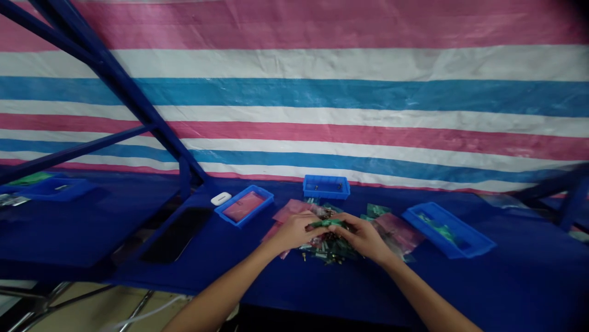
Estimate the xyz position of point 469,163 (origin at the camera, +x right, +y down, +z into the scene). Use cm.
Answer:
(50.7, -1.6, 41.7)

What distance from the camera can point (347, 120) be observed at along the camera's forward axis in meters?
0.393

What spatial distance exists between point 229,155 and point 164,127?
19.1cm

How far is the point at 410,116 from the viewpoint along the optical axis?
1.198 ft

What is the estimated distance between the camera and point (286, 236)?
29.5cm

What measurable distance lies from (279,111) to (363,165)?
350 millimetres

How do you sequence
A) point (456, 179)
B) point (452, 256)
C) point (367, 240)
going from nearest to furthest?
point (367, 240) → point (452, 256) → point (456, 179)

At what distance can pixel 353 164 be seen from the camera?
19.67 inches

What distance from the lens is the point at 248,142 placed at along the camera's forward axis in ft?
1.540

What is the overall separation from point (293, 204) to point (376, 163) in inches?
12.79

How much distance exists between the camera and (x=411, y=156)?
1.447 ft

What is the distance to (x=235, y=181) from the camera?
0.607m

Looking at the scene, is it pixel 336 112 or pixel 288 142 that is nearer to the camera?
pixel 336 112

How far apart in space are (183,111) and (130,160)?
51.5 cm

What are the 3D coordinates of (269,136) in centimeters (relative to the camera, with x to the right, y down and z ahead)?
(-7.6, -12.6, 45.1)

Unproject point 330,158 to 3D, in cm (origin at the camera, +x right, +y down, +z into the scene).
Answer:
(12.7, -4.1, 50.3)

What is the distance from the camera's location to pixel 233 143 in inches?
18.70

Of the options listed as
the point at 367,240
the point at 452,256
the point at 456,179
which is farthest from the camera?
the point at 456,179

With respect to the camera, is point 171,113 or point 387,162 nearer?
point 171,113

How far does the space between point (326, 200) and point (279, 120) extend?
36.2cm

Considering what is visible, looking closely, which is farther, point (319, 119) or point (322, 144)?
point (322, 144)

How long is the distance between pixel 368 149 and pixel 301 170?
0.244 m

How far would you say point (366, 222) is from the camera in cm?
30.2
